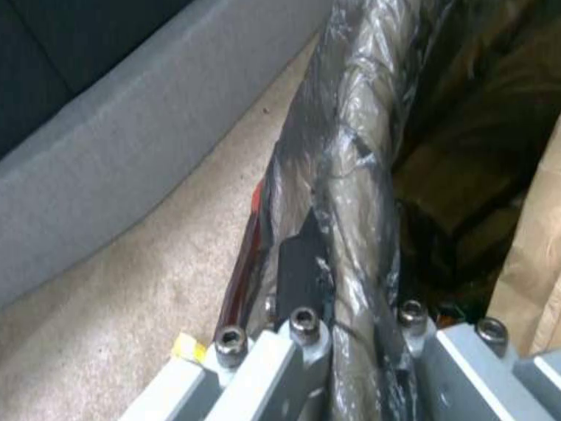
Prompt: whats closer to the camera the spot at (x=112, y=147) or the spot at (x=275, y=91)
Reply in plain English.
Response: Pretty sure it's the spot at (x=112, y=147).

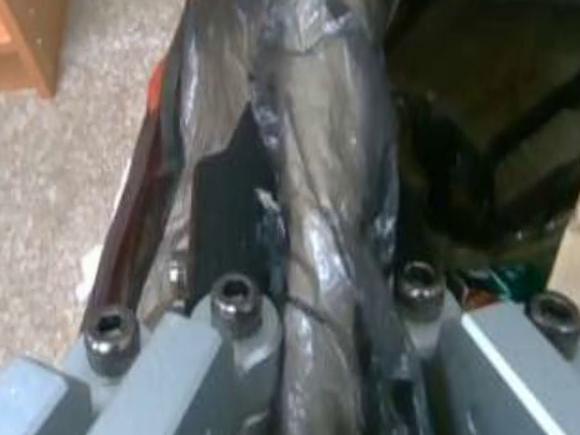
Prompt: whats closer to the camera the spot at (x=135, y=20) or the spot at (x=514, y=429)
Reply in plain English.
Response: Pretty sure it's the spot at (x=514, y=429).

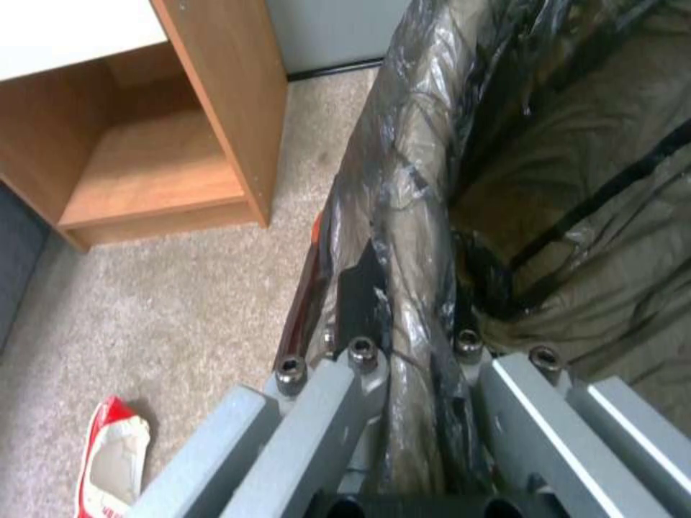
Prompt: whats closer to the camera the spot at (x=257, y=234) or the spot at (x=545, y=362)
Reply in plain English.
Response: Pretty sure it's the spot at (x=545, y=362).

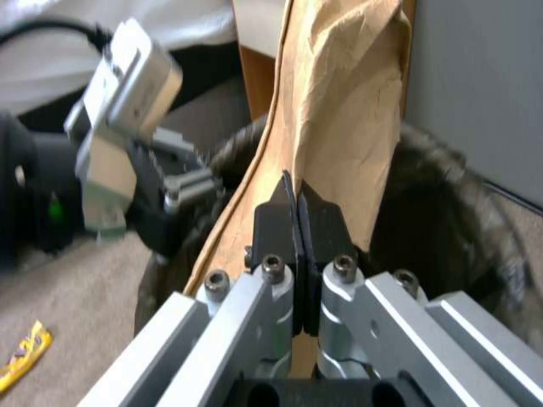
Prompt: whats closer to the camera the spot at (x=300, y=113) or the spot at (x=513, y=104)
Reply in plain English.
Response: Pretty sure it's the spot at (x=300, y=113).

